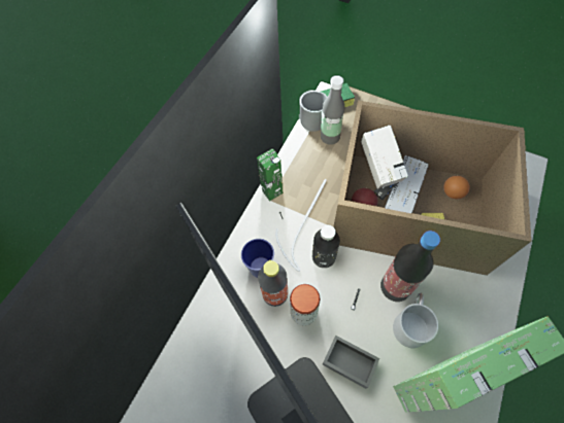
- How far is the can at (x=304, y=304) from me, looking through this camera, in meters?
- Close to 0.859 metres.
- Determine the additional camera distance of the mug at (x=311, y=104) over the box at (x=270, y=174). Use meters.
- Around 0.228 metres, I think.
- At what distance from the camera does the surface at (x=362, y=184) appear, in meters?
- 1.125 metres, roughly.
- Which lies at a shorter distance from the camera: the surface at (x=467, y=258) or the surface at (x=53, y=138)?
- the surface at (x=467, y=258)
